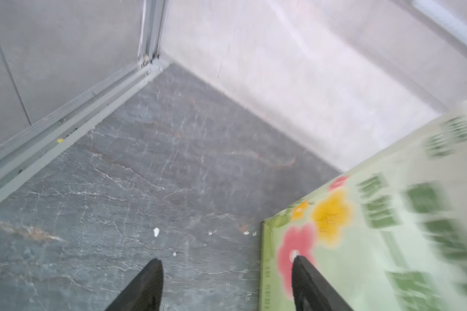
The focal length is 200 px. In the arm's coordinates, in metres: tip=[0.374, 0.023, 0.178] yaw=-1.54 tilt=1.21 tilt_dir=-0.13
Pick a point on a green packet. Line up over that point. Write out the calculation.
Green packet: at (401, 230)
Spot straight below the gripper: (164, 309)
Gap right in the image ≈ 0.113 m
Gap up in the image ≈ 0.027 m
Image right, in the arm's axes = (cos(yaw), sin(yaw)) = (cos(-1.54), sin(-1.54)) = (0.031, -1.000)
Image up, in the arm's axes = (-sin(yaw), cos(yaw)) = (1.000, 0.031)
Move = gap right × image right + gap up × image up = 0.113 × (0.031, -1.000) + 0.027 × (1.000, 0.031) = (0.031, -0.112) m
New position = tip + move = (0.374, 0.023) + (0.031, -0.112) = (0.405, -0.089) m
Distance to move = √(0.031² + (-0.112)²) = 0.116 m
Already lined up (within 0.02 m)? 0.116 ≥ 0.02, so no
